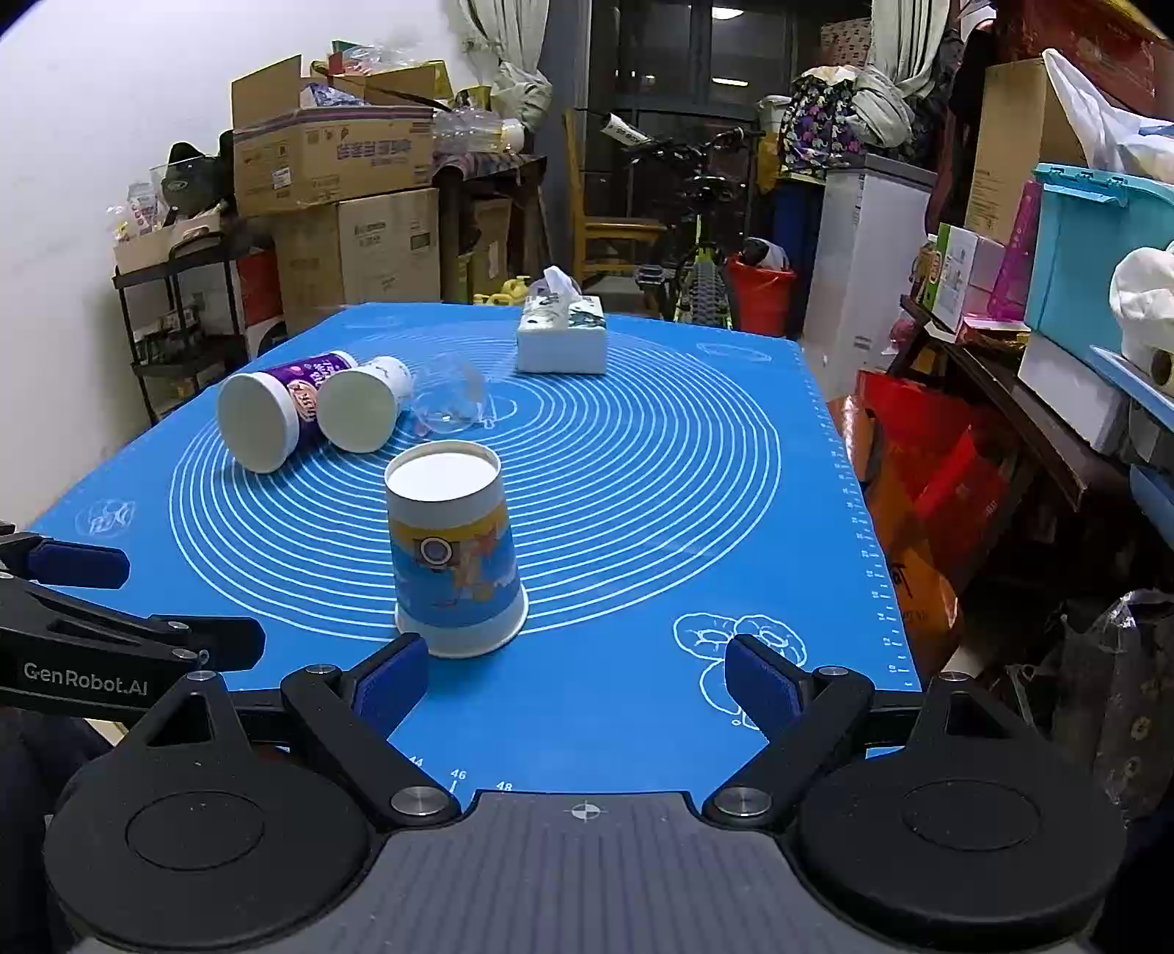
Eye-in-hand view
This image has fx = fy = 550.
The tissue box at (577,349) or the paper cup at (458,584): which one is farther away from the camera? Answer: the tissue box
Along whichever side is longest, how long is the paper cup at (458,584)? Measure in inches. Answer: about 3.9 in
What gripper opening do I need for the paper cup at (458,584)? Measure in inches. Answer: about 2.1 in
